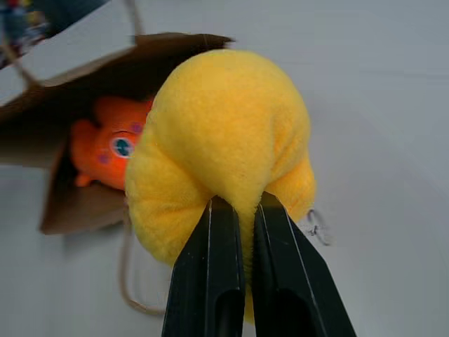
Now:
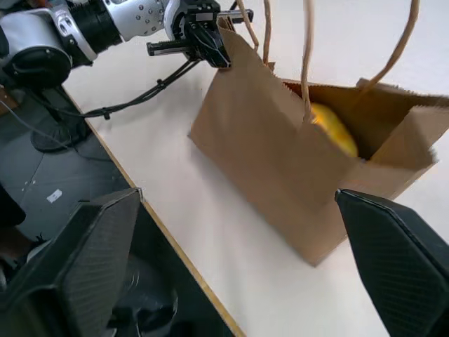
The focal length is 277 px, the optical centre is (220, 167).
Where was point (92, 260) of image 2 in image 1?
on the gripper
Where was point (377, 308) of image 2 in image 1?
on the gripper
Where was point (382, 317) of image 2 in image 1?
on the gripper
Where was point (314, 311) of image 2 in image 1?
out of view
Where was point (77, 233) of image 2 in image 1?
on the gripper
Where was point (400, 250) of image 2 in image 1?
on the gripper
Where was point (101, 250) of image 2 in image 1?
on the gripper
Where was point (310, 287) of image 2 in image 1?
out of view
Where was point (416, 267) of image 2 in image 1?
on the gripper
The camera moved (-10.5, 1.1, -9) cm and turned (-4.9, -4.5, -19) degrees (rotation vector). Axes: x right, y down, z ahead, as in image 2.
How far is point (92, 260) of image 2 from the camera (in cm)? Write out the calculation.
In image 1: it moves with the camera, so can't triangulate
Depth by eye: about 6.3 cm
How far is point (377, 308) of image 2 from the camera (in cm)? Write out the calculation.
In image 1: it moves with the camera, so can't triangulate
Depth by eye: about 7.7 cm
